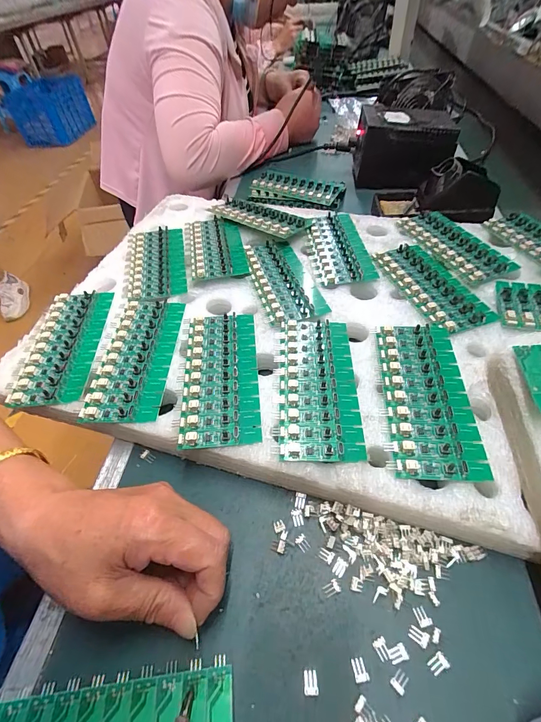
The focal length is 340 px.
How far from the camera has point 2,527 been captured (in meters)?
0.20

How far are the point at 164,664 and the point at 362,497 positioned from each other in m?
0.15

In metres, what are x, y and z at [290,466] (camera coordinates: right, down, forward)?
(0.014, 0.075, 0.242)

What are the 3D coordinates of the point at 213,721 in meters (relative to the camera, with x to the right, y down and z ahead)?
(-0.030, 0.191, 0.182)

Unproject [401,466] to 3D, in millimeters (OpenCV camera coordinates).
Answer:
(89, 72, 234)

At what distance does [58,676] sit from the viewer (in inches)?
7.88

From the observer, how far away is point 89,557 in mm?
185

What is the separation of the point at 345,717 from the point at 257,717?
0.05 metres

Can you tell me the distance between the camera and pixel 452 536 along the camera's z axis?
0.23 m

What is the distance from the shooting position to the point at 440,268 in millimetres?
369

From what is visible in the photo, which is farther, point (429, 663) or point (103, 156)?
point (103, 156)

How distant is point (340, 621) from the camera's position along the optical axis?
0.696ft

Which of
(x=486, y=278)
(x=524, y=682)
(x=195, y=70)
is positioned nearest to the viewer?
(x=524, y=682)

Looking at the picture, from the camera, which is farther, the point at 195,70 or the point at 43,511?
the point at 195,70

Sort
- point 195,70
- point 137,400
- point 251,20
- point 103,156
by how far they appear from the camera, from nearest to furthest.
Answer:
1. point 137,400
2. point 195,70
3. point 251,20
4. point 103,156

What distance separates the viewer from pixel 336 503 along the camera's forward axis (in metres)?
0.25

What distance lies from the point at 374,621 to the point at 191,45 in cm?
74.9

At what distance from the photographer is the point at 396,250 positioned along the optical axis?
0.40 metres

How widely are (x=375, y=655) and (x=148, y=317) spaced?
317 mm

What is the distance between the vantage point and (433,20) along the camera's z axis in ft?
5.09

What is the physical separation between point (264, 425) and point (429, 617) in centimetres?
15.8

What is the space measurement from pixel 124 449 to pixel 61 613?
113mm

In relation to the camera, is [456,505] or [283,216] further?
[283,216]
